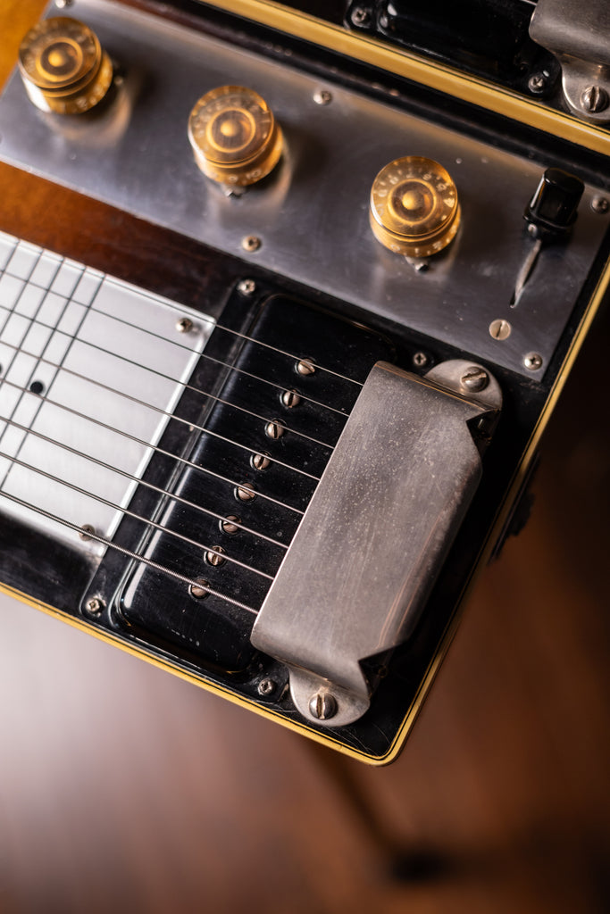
To grasp the gold speed knob near (x=414, y=206), what opening width is needed (millimeters)? A rough figure will do.

about 24 mm

Set the gripper width for the black toggle switch near (x=554, y=205): how wide is it (millimeters)? A rough figure will do.

about 13 mm

Measure the chrome pickup cover near (x=375, y=533) for me, longest side. [millimeters] A rough figure will do.

about 95 mm

Would a ruler show the chrome pickup cover near (x=375, y=533) as wider than 50 mm? Reply YES or NO.

NO

What would a ruler say the black toggle switch near (x=554, y=205) is, lengthwise (millimeters)? A rough figure will do.

about 20 mm

